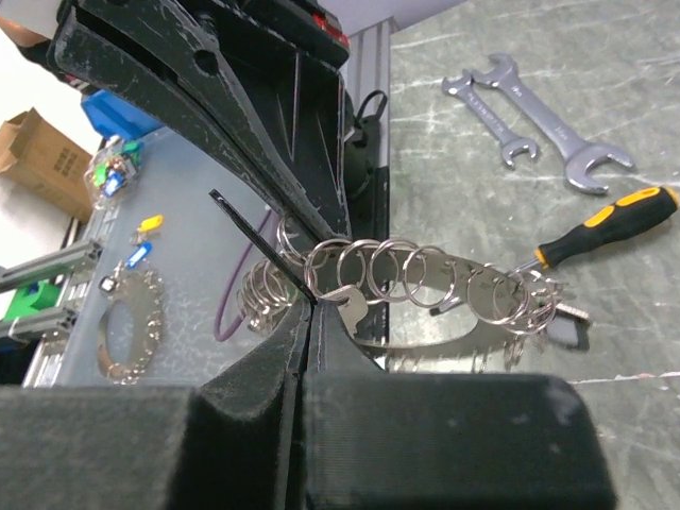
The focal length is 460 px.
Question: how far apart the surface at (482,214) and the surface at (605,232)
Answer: Looks like 11 centimeters.

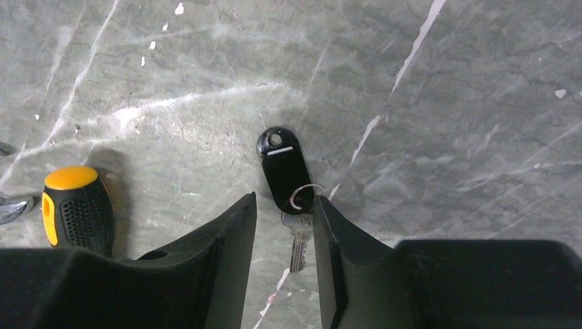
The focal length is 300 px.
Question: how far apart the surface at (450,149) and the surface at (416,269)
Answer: Looks like 13 centimeters.

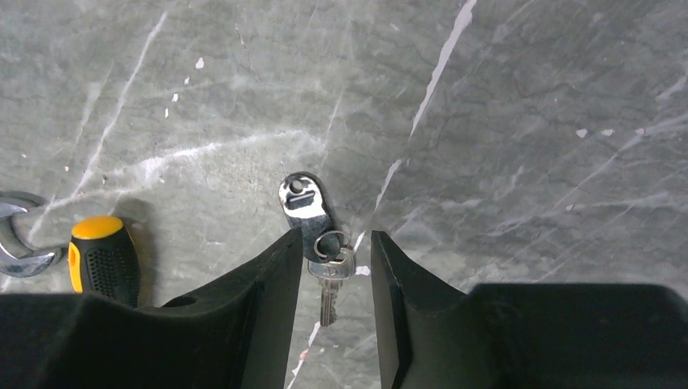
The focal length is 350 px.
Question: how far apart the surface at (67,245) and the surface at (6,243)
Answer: Looks like 3 centimeters.

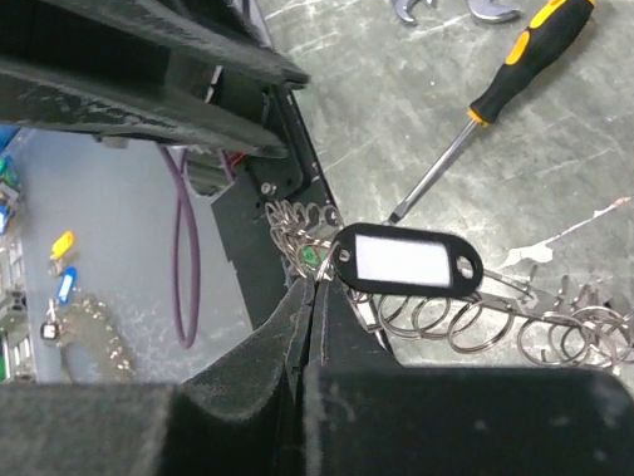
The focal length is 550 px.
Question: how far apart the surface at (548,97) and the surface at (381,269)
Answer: Looks like 26 centimeters.

